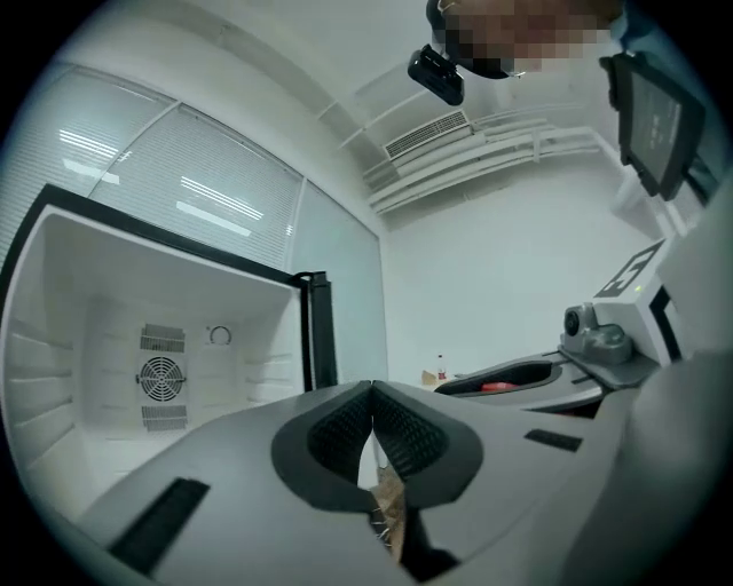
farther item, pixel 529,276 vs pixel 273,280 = Pixel 529,276
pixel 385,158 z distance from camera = 1.95 m
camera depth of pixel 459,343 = 1.52 m
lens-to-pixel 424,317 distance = 1.78 m
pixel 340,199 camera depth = 1.54 m
